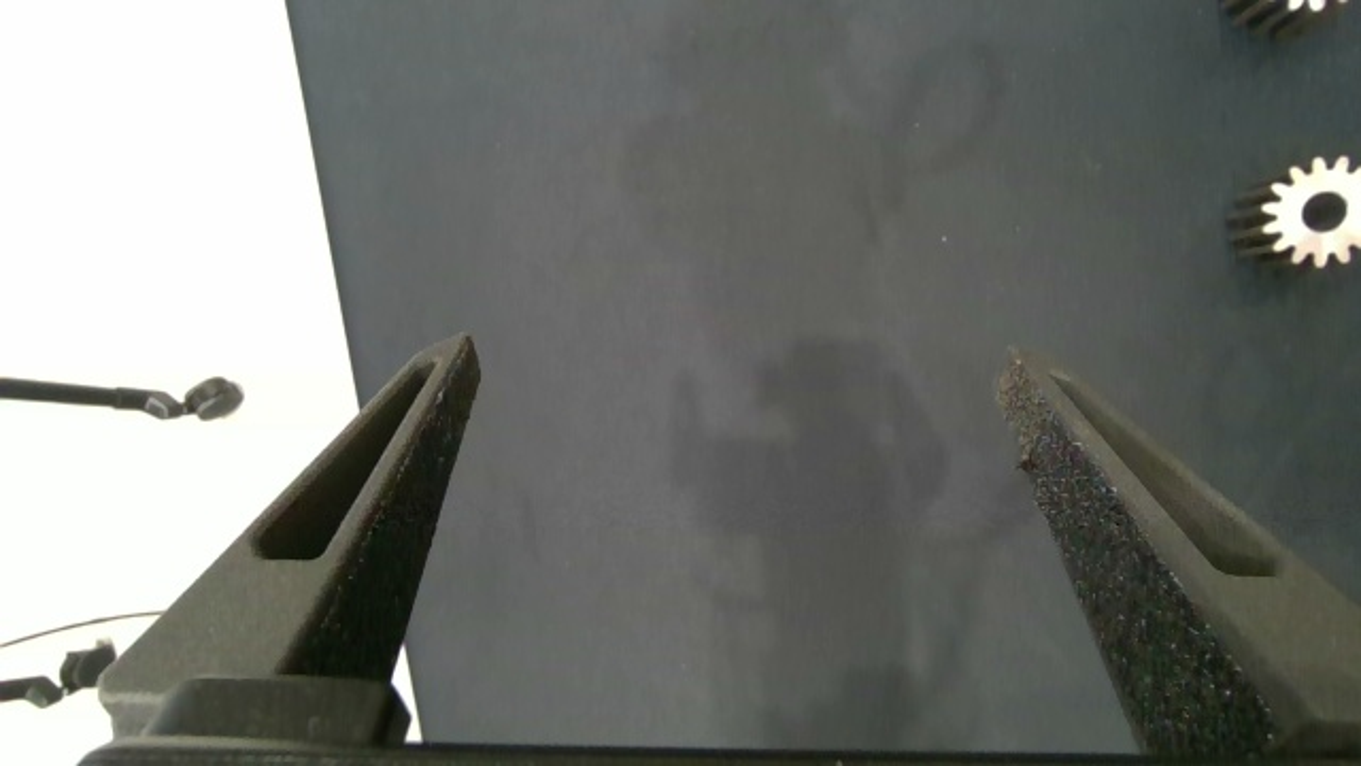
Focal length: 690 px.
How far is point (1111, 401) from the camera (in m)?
0.31
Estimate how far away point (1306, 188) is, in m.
0.27
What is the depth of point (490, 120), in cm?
35.6
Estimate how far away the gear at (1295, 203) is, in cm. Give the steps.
Physical size ≈ 3.6 cm
Edge pixels: (1295, 169), (1295, 262)
Size in the image = 262 - 169 = 93 px
Distance = focal length × physical size / size in the image = 690 × 3.6 / 93 = 26.7 cm
